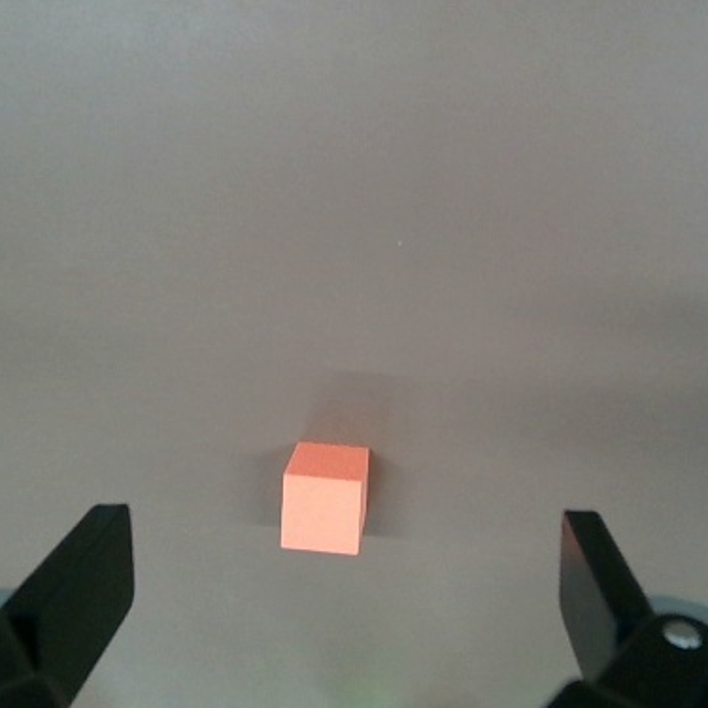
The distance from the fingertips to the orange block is 42 centimetres.
